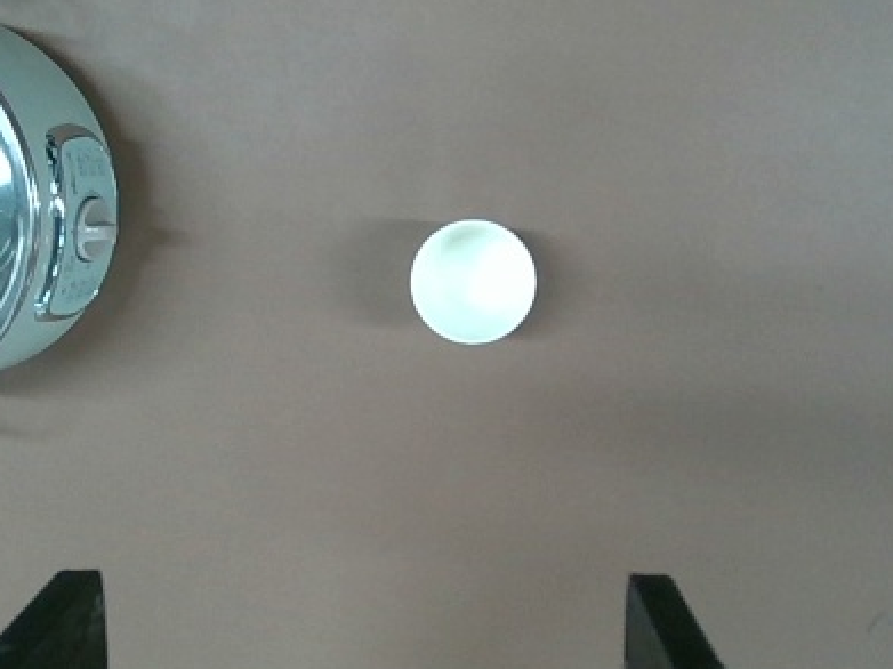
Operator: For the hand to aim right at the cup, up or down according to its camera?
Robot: up
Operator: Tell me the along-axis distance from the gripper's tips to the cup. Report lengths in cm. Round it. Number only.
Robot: 40
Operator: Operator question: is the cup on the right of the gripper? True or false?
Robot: True
